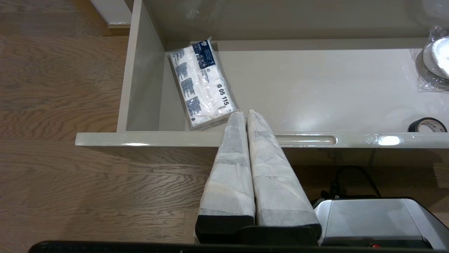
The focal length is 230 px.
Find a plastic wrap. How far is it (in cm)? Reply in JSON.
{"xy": [209, 106], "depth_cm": 48.7}
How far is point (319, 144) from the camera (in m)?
0.29
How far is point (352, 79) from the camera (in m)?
0.53
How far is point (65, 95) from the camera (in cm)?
100.3
